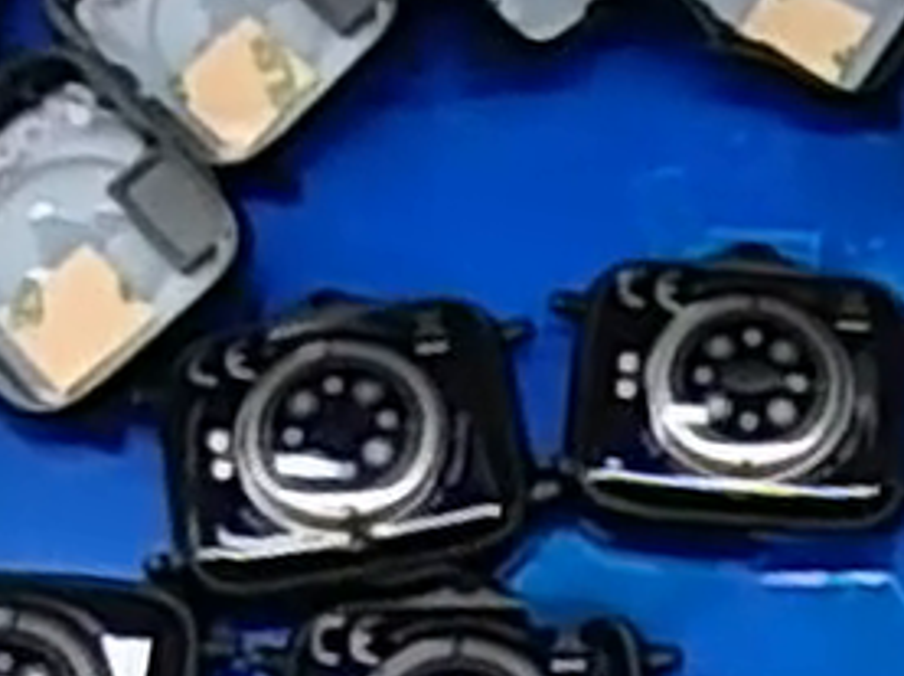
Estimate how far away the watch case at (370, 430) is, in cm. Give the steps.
Edges: (161, 446), (528, 446)
Actual span ≈ 4.4 cm
Span in pixels = 528 - 161 = 367 px
Focal length ≈ 2420 px
Depth = focal length × actual span / span in pixels = 2420 × 4.4 / 367 = 29.0 cm
